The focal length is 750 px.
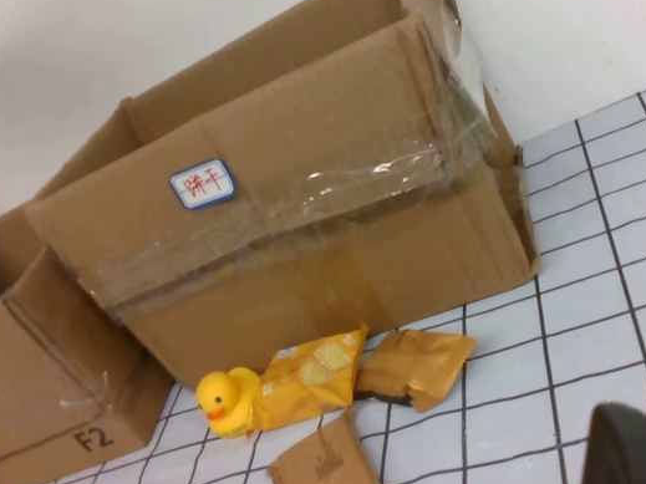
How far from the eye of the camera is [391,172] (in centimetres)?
40.2

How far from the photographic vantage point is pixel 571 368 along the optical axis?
383mm

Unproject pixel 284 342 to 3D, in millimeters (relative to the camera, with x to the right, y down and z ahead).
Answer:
(-26, 68, 508)

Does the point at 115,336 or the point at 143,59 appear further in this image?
the point at 143,59

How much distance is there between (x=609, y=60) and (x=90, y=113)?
414 mm

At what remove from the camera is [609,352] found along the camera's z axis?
37.9cm

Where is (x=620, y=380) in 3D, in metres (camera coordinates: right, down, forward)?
(0.143, 0.067, 0.362)

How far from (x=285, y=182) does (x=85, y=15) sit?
28.0 centimetres

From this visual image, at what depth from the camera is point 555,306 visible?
1.402 ft

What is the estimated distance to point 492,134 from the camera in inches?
16.41

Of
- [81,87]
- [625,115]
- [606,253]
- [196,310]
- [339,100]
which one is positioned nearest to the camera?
[339,100]

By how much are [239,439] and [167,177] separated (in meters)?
0.175

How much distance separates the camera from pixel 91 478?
0.542 meters

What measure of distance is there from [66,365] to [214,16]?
0.280m

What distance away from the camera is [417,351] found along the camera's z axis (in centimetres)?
41.9

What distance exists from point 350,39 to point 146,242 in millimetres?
216

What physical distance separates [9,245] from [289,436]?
37.4cm

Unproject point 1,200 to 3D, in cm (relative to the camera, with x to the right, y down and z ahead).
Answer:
(-29.1, -3.7, 69.9)

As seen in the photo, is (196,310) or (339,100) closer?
(339,100)

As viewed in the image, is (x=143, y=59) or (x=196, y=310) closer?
(x=196, y=310)

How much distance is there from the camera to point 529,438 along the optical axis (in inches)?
14.25

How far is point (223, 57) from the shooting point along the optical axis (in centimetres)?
58.0

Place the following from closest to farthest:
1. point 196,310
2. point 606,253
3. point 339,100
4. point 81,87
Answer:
point 339,100, point 606,253, point 196,310, point 81,87
